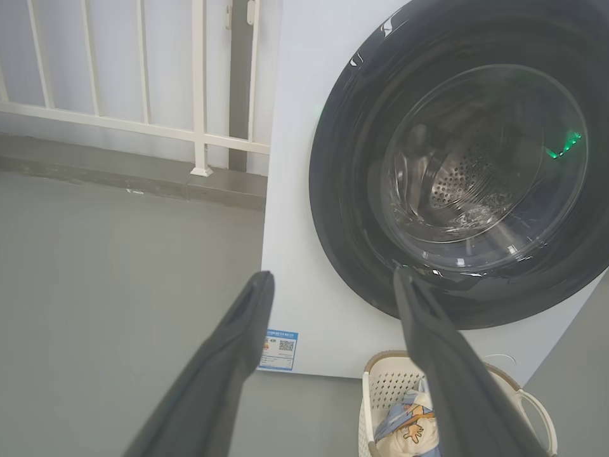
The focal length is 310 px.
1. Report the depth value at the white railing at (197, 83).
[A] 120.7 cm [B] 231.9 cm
A
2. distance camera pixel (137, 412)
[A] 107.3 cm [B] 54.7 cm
B
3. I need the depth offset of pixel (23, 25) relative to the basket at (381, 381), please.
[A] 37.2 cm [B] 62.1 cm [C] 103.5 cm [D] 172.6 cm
B
